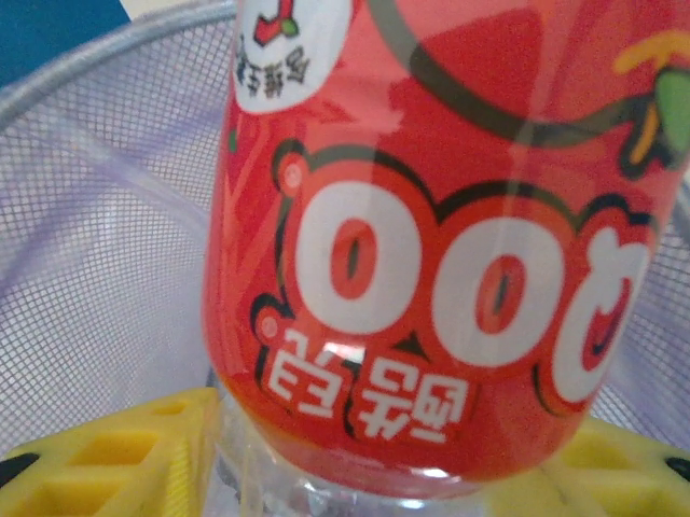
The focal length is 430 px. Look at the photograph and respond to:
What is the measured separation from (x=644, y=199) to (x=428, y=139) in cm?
3.6

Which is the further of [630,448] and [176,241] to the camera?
[176,241]

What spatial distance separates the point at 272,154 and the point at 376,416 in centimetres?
4.1

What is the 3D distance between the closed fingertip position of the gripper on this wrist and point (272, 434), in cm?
3.0

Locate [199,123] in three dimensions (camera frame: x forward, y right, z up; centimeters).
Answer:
(19.4, -6.6, 6.2)

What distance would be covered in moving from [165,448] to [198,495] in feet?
0.069

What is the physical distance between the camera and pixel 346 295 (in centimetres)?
5.9

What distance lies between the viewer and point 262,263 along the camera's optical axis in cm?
6.4

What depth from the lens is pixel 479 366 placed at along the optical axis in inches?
2.37

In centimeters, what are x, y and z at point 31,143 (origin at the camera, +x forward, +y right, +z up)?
(15.4, -11.4, 4.2)

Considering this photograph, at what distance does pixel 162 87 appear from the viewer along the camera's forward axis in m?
0.172

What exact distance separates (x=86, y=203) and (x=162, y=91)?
0.192 ft

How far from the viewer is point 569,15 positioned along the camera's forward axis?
0.054 m

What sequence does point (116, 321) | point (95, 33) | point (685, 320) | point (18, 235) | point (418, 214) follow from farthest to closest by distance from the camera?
point (95, 33) > point (116, 321) > point (18, 235) > point (685, 320) > point (418, 214)

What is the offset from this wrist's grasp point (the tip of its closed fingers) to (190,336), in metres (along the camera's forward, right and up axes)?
(0.197, -0.106, -0.020)

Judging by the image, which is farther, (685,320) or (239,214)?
(685,320)

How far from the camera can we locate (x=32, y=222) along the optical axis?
16.5 centimetres

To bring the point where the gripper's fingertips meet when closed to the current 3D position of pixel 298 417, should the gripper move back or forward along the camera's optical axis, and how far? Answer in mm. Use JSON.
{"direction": "back", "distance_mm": 30}

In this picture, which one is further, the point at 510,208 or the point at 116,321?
the point at 116,321

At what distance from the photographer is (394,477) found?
65 millimetres

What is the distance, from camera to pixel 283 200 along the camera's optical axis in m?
0.061

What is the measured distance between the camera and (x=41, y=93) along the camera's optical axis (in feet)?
0.487

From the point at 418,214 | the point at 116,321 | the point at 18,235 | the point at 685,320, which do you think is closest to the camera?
the point at 418,214

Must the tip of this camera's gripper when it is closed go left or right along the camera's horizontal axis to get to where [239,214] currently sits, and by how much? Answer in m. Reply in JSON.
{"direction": "left", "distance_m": 0.017}

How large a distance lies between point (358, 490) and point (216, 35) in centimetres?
16.5

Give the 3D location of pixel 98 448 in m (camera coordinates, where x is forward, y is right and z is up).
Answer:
(0.072, -0.042, -0.033)

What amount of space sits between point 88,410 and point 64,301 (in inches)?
2.41
